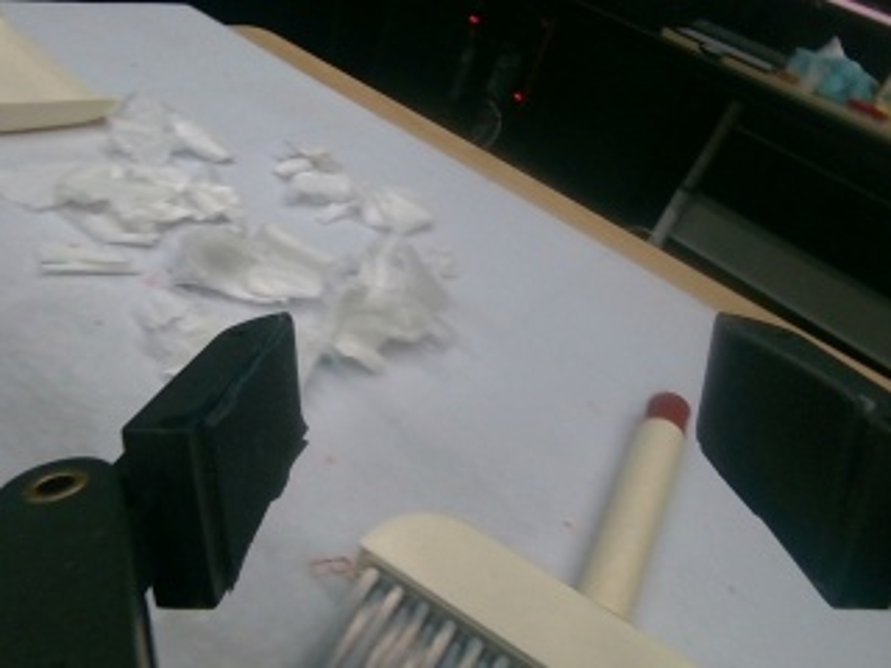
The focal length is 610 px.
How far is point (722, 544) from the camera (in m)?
0.273
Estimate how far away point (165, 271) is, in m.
0.300
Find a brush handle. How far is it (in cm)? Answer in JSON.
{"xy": [611, 577], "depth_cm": 22.8}
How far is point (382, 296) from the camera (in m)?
0.290
